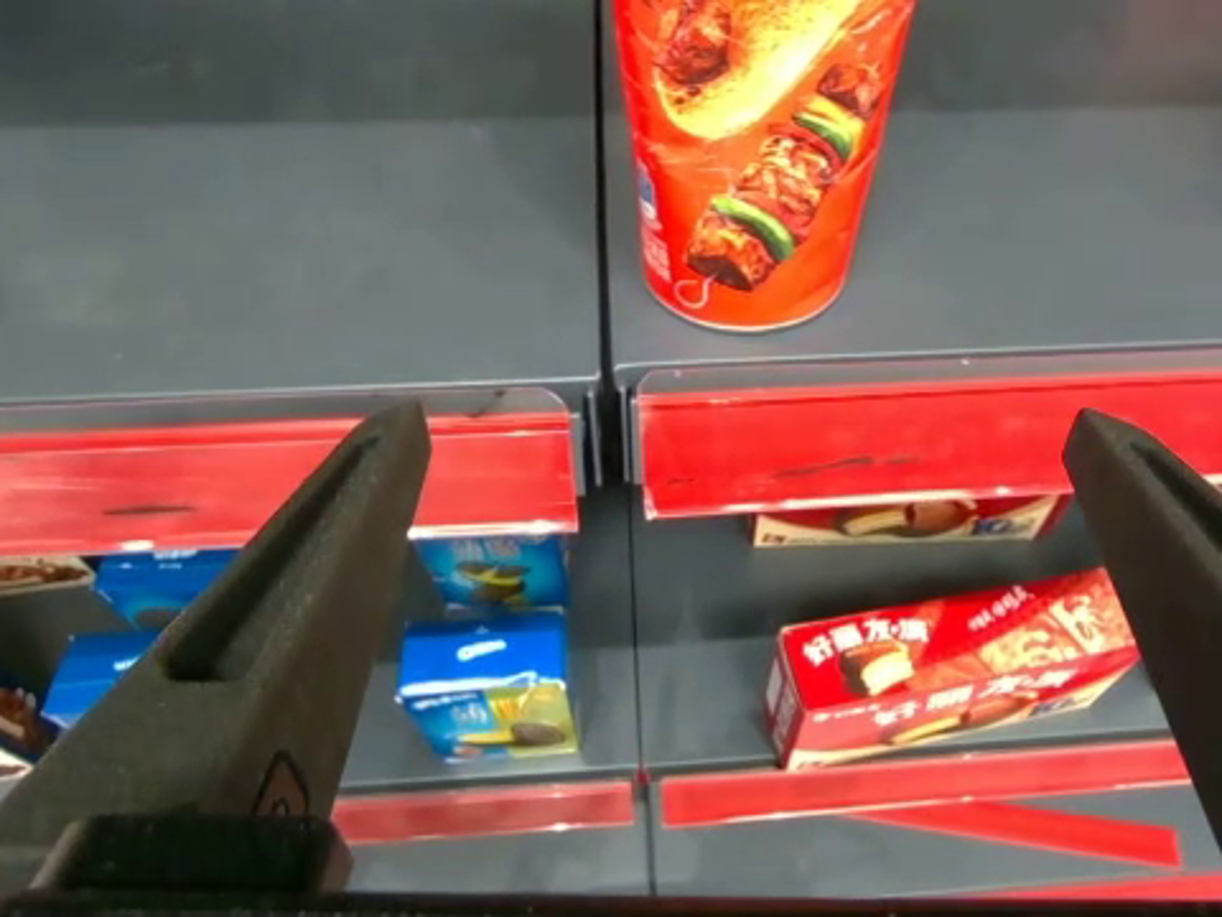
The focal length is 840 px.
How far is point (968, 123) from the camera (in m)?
0.301
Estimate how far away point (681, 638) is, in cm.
54.4
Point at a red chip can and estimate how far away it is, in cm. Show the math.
Position in the image: (759, 154)
Edges: (635, 165), (874, 165)
Size in the image = 874 - 635 = 239 px
Real size ≈ 6.1 cm
Distance from the camera = focal length × real size / size in the image = 840 × 6.1 / 239 = 21.4 cm
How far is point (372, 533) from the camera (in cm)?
10.1
